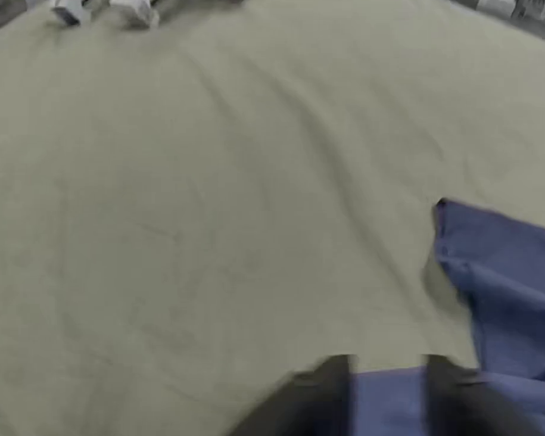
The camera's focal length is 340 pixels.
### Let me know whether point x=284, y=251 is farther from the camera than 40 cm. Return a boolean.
false

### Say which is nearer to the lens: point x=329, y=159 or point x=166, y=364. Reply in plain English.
Of point x=329, y=159 and point x=166, y=364, the shallower in depth is point x=166, y=364.

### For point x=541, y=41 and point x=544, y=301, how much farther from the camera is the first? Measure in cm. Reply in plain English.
The difference in camera distance, point x=541, y=41 minus point x=544, y=301, is 37.9 cm.

